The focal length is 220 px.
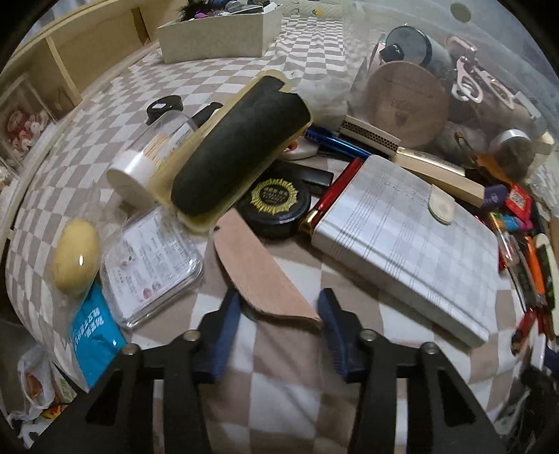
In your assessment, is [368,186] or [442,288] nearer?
[442,288]

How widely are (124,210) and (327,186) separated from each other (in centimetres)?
16.2

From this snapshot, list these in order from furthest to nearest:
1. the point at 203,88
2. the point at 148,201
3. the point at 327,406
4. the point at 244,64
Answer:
the point at 244,64, the point at 203,88, the point at 148,201, the point at 327,406

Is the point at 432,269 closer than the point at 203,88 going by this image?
Yes

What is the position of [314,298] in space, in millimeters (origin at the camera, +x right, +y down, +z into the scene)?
(19, 40, 116)

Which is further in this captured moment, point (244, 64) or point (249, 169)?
point (244, 64)

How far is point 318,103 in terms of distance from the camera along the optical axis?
0.508 ft

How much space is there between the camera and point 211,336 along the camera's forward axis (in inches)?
3.02

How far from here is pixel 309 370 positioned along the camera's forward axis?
93 mm

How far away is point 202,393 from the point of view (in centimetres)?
8.5

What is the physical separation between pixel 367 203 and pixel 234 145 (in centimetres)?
9.0

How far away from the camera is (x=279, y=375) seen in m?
0.092

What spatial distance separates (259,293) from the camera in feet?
0.350

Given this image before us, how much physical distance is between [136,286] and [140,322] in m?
0.022

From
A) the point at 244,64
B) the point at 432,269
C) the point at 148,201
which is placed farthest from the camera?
the point at 244,64

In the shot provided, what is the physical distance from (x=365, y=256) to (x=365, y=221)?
0.024 m

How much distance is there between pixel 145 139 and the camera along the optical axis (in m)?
0.131

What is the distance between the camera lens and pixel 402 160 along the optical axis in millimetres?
166

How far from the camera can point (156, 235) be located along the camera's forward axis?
12.6cm

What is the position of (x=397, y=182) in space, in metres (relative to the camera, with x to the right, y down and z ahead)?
(0.089, -0.035, 0.144)

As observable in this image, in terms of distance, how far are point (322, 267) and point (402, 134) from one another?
0.171m

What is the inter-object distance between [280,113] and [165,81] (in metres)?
0.347

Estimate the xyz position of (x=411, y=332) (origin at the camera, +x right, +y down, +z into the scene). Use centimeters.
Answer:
(8.0, 6.2, 10.0)
